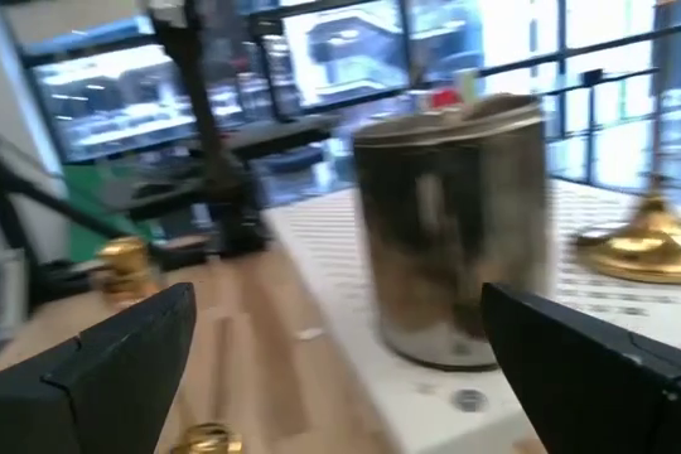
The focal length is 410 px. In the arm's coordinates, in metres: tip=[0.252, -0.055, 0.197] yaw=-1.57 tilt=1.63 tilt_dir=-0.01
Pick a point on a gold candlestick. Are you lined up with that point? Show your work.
Gold candlestick: pixel (646, 250)
Where the gripper would land if lowered vertically: below the image
Offset right in the image ≈ 0.139 m
Offset up in the image ≈ 0.077 m
Image right, in the arm's axes = (cos(yaw), sin(yaw)) = (cos(-1.57), sin(-1.57)) = (0.001, -1.000)
Image up, in the arm's axes = (-sin(yaw), cos(yaw)) = (1.000, 0.001)
Move = offset right * image right + offset up * image up = 0.139 * (0.001, -1.000) + 0.077 * (1.000, 0.001) = (0.077, -0.139) m
Target = tip + move = (0.252, -0.055) + (0.077, -0.139) = (0.329, -0.194) m
Distance to move = sqrt(0.077^2 + (-0.139)^2) = 0.159 m
Lined up (within 0.02 m)? 0.159 >= 0.02, so no
